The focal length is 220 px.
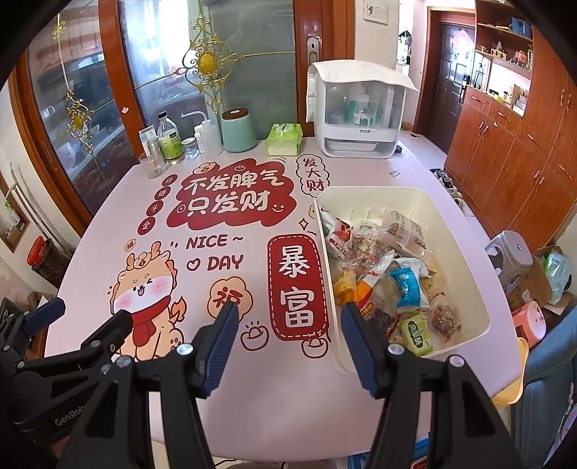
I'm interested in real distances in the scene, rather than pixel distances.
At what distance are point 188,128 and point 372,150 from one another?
66.0 cm

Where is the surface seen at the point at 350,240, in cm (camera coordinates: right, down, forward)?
(9.9, -1.3, 35.0)

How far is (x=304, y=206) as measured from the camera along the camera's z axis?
1.602 feet

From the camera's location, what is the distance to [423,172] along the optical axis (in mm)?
579

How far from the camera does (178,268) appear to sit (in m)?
0.40

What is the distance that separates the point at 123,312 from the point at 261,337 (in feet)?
0.76

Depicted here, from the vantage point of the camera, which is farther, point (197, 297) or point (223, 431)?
point (197, 297)

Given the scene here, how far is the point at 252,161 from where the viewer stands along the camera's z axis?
0.63m

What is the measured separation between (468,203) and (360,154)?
1.71 m

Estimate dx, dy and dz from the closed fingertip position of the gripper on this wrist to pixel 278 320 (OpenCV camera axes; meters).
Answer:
(-0.017, 0.076, 0.201)

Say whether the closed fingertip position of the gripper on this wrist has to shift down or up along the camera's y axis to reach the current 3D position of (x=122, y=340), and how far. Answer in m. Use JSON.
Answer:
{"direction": "down", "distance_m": 0.022}

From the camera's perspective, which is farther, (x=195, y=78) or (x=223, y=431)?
(x=195, y=78)

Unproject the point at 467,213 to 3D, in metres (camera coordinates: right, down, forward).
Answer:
(1.598, -0.310, 1.477)

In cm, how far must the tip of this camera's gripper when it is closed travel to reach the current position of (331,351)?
21.2

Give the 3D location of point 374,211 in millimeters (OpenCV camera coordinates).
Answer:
(178, -77, 433)

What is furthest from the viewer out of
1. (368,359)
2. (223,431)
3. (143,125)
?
(143,125)

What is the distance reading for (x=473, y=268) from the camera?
0.36 metres

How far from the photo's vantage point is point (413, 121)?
2494 mm

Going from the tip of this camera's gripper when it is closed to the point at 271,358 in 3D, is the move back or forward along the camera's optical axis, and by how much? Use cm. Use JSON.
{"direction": "forward", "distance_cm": 16.4}

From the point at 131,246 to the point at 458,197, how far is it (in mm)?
2269

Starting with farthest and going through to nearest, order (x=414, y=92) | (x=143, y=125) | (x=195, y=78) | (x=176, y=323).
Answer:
(x=414, y=92), (x=143, y=125), (x=195, y=78), (x=176, y=323)

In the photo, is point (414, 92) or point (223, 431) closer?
point (223, 431)

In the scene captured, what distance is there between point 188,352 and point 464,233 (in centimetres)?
59.0

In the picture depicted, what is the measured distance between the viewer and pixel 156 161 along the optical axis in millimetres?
614

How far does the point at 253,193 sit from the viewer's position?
0.53 meters

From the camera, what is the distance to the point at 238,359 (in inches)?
11.52

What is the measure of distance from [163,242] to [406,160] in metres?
0.76
